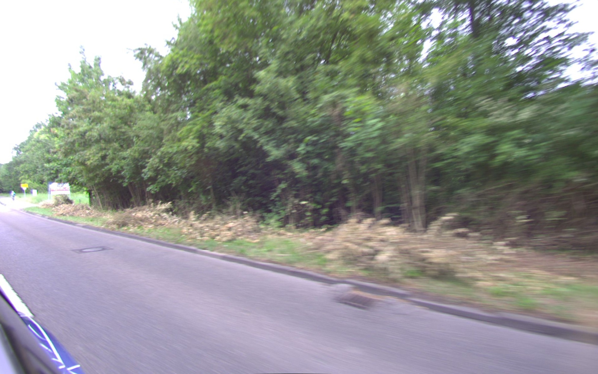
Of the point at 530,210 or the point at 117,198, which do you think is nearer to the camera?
the point at 530,210

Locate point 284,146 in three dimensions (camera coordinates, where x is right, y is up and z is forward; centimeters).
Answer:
(-29, 114, 915)

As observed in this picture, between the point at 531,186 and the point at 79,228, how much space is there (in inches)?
615

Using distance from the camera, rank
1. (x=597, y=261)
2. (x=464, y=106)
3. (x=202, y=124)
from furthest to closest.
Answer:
(x=202, y=124)
(x=464, y=106)
(x=597, y=261)

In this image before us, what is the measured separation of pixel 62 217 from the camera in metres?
17.2

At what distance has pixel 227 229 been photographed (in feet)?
26.3

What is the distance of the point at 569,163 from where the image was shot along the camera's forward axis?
588cm

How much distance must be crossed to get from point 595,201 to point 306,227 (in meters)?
7.41

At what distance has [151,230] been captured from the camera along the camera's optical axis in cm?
1009

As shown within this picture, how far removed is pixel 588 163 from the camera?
5.66 meters

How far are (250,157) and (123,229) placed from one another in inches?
203

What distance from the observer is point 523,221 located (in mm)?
6191

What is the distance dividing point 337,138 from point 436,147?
2.46 meters

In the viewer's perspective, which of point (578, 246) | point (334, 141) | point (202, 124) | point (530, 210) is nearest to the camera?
point (578, 246)

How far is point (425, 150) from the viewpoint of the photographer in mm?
7487

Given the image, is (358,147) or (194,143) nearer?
(358,147)

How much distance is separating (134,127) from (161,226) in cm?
672

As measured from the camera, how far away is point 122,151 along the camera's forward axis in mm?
15856

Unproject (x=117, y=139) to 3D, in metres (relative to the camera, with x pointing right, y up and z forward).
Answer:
(-9.58, 2.46, 16.80)

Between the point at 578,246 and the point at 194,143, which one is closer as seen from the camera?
the point at 578,246

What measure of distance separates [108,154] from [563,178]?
17798 millimetres

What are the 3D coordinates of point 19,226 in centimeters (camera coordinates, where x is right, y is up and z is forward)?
(-1271, -183, 1437)

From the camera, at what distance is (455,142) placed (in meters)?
7.33
